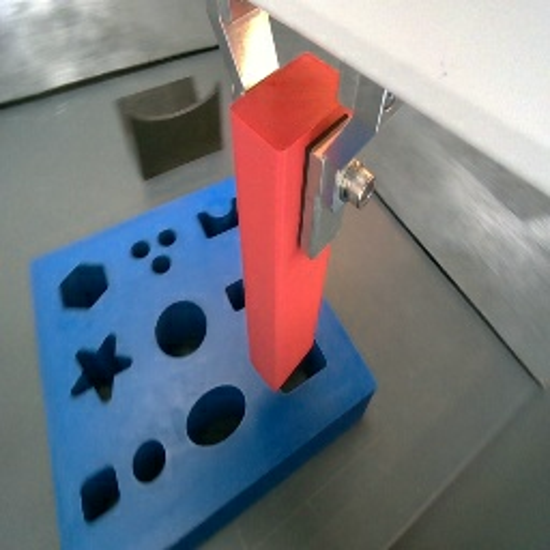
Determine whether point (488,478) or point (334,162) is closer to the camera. Point (334,162).
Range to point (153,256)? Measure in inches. 12.6 inches.
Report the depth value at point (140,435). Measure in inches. 9.4 inches.
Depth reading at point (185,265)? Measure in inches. 12.4 inches.
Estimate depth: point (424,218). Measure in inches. 16.1 inches.
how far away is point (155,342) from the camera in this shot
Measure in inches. 10.8 inches.
